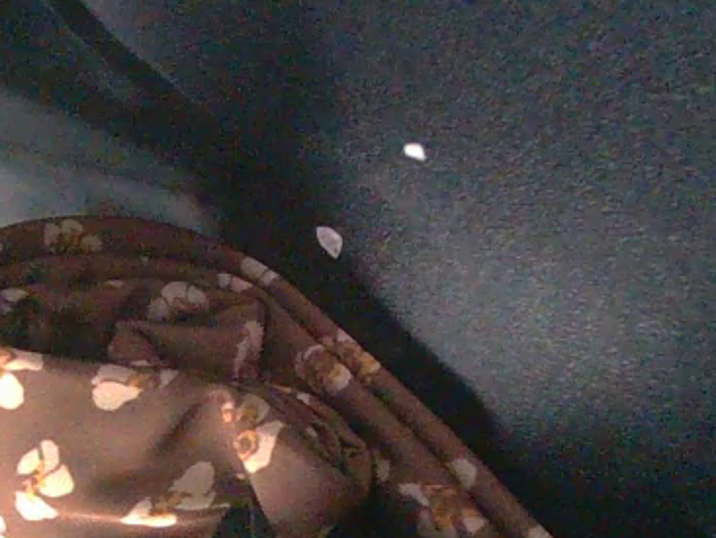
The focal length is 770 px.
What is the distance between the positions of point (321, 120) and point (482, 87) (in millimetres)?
23

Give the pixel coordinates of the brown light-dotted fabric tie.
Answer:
(143, 411)

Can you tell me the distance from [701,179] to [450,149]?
0.080 ft

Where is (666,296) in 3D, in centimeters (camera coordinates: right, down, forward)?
(2.5, 0.2, 6.7)

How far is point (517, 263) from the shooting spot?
0.250 ft

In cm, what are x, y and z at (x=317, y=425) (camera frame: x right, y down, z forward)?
(-0.5, 1.7, 8.4)

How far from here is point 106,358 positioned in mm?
93

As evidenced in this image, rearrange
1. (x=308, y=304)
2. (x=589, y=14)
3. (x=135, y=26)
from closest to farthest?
1. (x=589, y=14)
2. (x=308, y=304)
3. (x=135, y=26)

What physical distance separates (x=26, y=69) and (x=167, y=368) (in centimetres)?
3.7

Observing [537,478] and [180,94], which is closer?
[537,478]

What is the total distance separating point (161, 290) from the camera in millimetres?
97

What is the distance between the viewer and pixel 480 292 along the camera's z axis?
80mm

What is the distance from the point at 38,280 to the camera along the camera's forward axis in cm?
9.5

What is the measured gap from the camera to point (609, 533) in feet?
0.243

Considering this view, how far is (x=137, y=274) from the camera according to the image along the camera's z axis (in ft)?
0.325

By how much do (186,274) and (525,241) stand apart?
0.046 m

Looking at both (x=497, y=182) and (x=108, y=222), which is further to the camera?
(x=108, y=222)

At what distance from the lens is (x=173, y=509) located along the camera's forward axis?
0.088m
